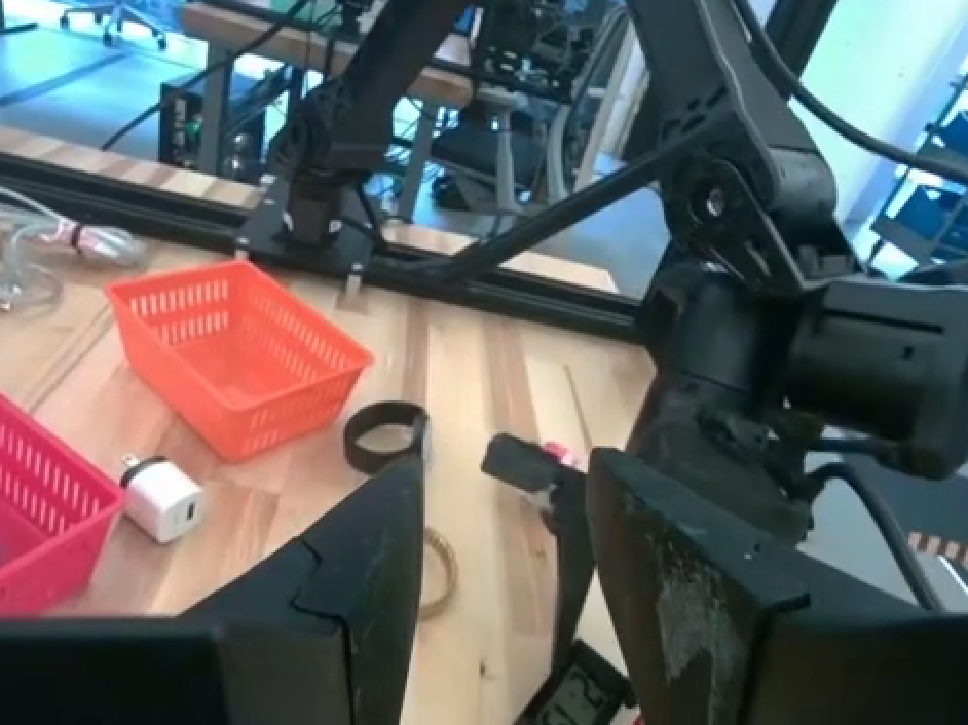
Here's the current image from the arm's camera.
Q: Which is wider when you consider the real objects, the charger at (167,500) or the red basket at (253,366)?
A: The red basket
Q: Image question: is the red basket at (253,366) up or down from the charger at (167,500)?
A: Up
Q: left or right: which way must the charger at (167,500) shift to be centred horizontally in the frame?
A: Right
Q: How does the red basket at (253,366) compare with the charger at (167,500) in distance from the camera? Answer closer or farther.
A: Farther
